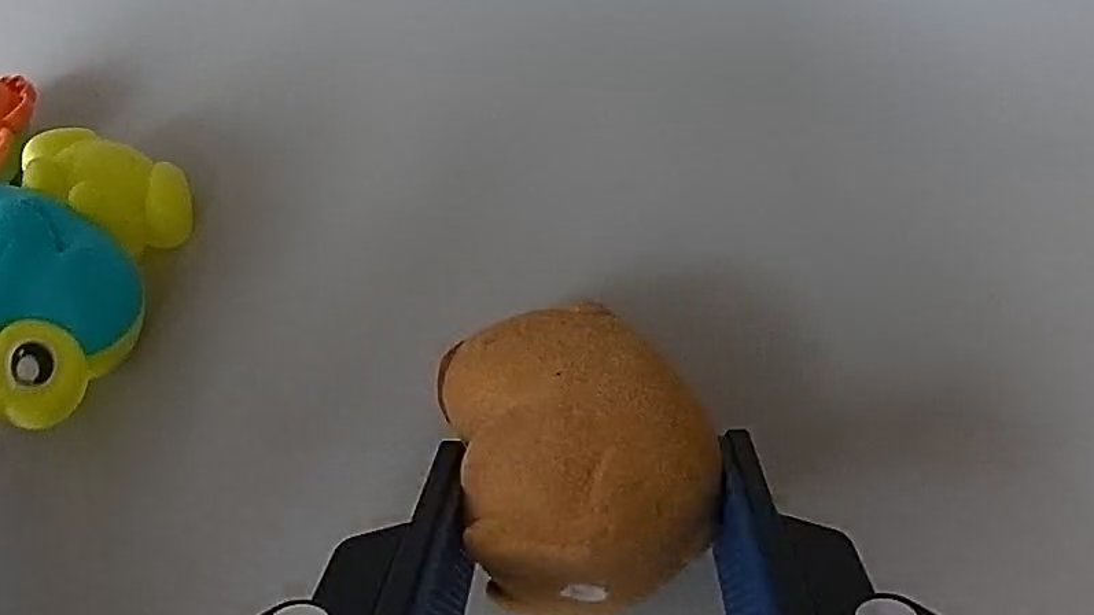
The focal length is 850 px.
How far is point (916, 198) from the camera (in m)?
0.162
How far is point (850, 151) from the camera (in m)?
0.170
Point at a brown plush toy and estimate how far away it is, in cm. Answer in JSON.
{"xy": [595, 460], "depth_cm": 9.8}
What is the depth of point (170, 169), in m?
0.164
